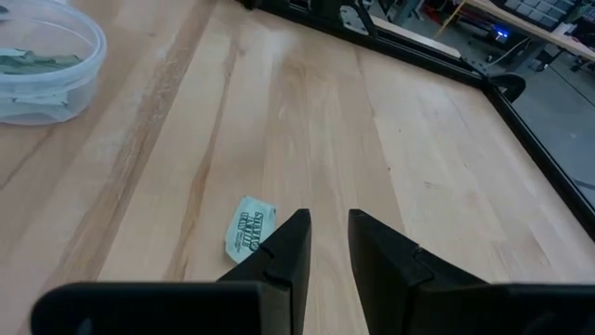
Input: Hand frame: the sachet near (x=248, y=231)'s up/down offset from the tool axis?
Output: 6.5 centimeters down
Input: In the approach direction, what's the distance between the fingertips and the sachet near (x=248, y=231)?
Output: about 9.8 centimeters
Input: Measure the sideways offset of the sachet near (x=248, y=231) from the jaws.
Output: 4.8 centimeters left
